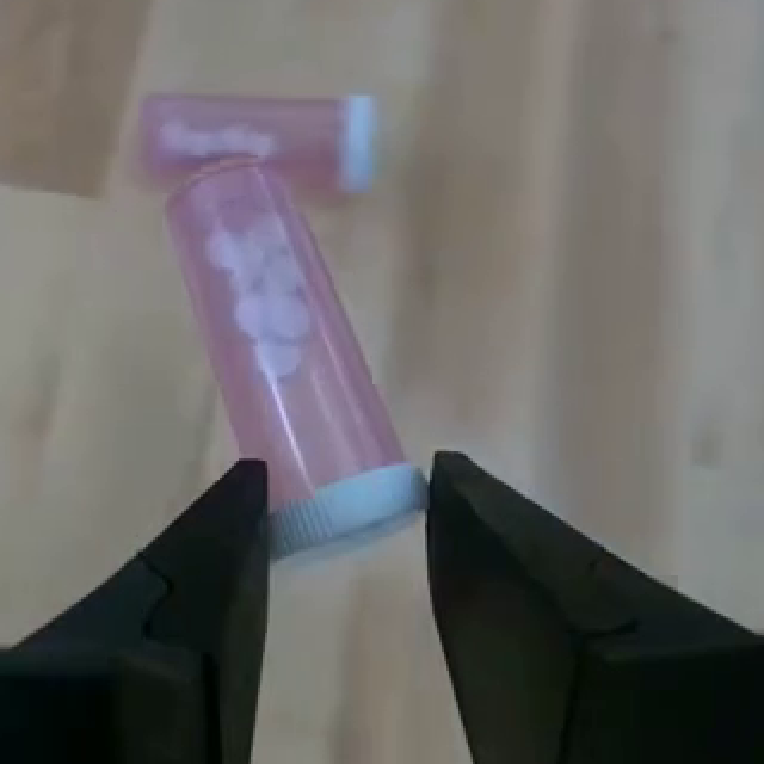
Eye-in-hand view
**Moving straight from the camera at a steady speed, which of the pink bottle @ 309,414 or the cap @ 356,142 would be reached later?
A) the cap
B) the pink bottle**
A)

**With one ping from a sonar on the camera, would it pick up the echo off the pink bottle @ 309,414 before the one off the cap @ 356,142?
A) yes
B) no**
A)

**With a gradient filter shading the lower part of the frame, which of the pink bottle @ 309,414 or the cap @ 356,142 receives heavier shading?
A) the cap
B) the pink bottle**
B)

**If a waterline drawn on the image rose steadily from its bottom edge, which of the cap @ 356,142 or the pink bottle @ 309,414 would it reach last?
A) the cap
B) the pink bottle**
A)

